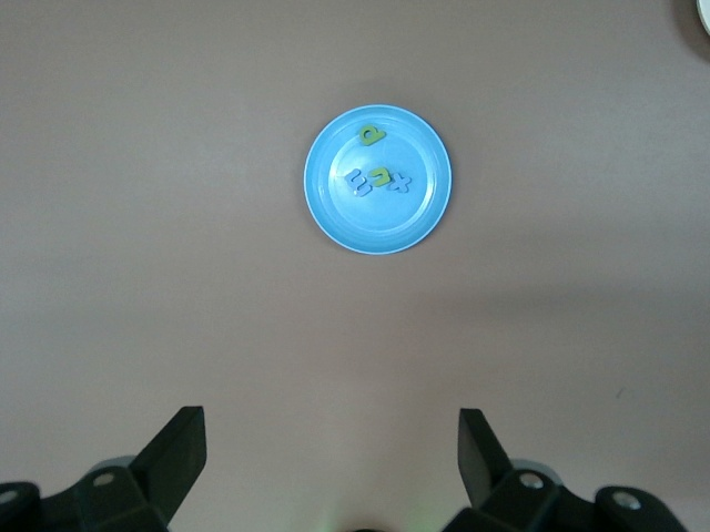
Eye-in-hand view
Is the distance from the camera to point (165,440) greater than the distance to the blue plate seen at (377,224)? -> no
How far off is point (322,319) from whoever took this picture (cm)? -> 64.7 centimeters
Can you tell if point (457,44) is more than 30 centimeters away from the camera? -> yes
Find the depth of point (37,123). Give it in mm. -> 626 millimeters
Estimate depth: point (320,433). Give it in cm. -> 68.1 centimeters
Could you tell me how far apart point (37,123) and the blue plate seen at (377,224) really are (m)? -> 0.522 meters
